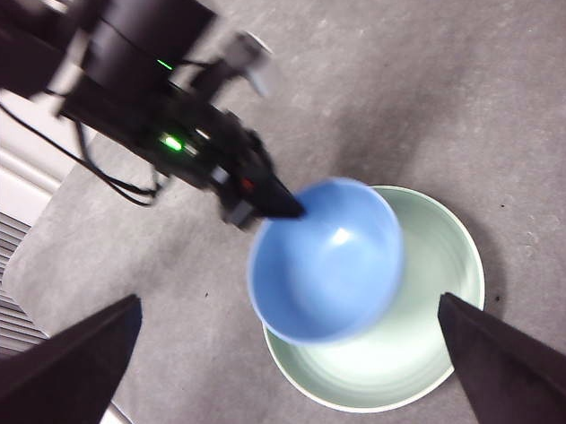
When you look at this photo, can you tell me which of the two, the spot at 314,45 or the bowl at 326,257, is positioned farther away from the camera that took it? The spot at 314,45
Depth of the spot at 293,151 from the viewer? Around 0.511 m
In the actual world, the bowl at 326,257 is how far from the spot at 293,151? Around 0.186 m
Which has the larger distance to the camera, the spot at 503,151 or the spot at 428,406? The spot at 503,151
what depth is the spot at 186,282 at Around 0.495 m
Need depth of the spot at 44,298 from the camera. Around 0.634 m
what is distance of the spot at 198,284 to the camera Around 0.483 m
